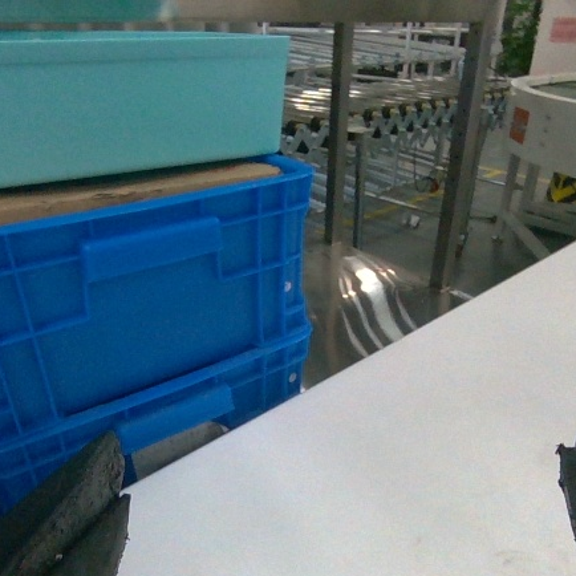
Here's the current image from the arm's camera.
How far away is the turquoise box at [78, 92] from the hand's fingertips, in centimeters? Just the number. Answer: 39.8
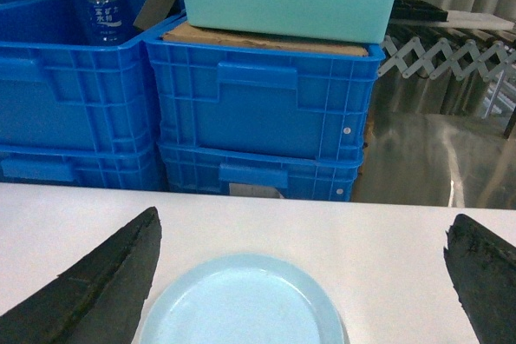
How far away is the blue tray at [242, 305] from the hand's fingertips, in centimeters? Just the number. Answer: 29.7
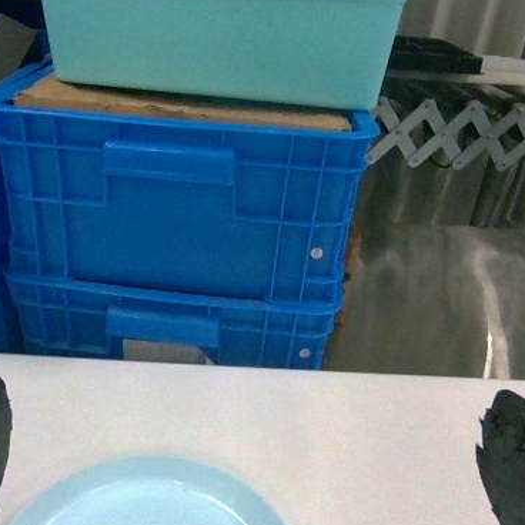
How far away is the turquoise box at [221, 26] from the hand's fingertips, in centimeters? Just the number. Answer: 44.3
